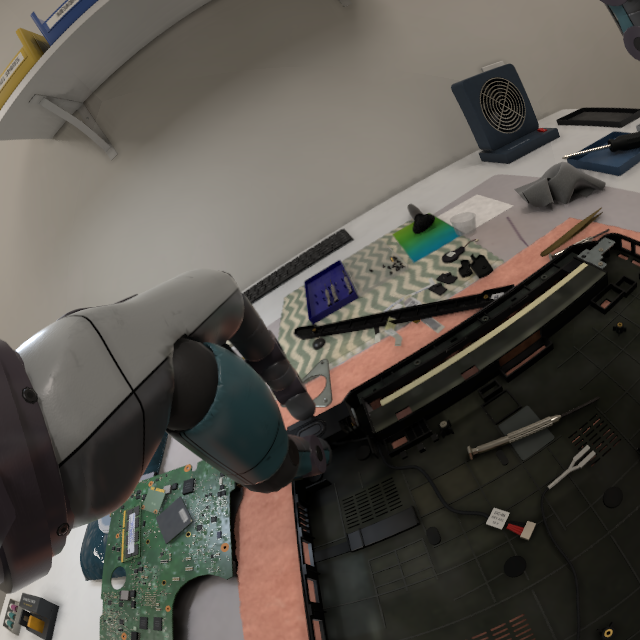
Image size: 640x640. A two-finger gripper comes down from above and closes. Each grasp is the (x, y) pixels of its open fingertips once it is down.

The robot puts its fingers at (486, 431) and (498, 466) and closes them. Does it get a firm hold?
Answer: Yes

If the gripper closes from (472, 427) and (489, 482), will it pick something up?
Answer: Yes

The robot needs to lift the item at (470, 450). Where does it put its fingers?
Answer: [[529, 412], [546, 447]]

